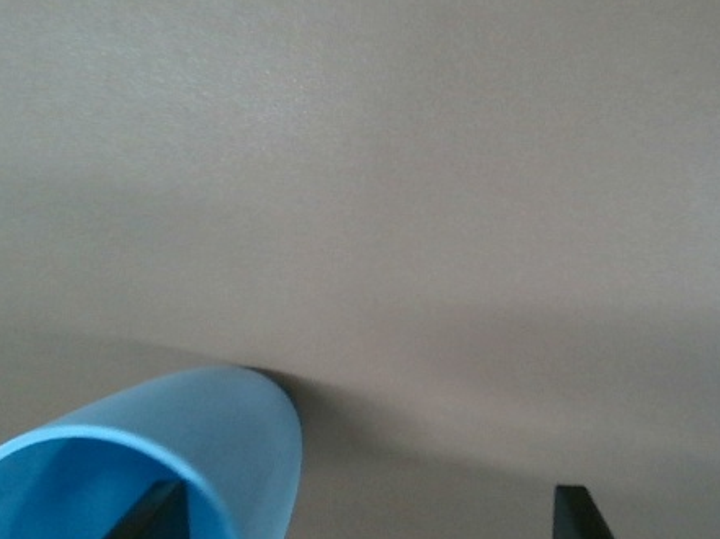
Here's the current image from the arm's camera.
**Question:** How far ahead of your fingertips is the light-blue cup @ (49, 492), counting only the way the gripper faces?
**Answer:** 0.8 inches.

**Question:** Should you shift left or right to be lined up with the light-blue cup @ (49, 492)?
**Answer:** Left.

